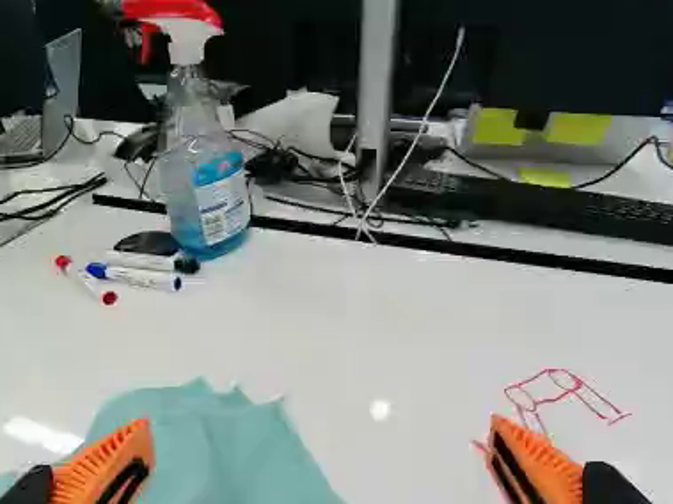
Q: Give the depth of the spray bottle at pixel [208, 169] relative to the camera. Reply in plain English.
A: Roughly 0.506 m.
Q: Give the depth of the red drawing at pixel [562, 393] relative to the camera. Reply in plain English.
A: Roughly 0.368 m.
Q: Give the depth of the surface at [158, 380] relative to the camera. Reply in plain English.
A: Roughly 0.359 m.
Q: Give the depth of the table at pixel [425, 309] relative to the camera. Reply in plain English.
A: Roughly 0.469 m.
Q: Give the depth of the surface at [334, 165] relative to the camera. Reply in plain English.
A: Roughly 0.807 m.
